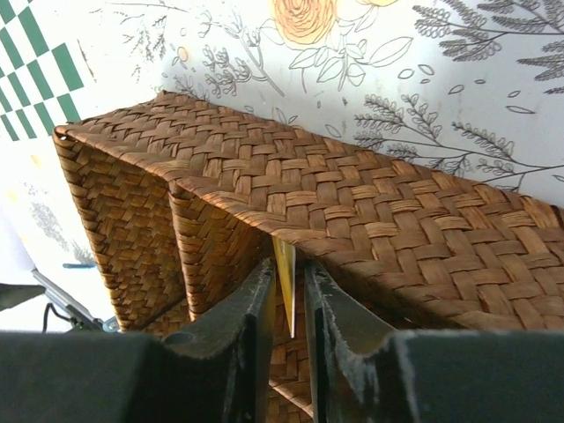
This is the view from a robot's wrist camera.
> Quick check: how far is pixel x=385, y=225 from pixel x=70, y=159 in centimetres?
about 18.1 cm
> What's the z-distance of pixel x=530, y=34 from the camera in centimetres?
about 12.4 cm
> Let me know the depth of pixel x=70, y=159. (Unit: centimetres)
about 21.8 cm
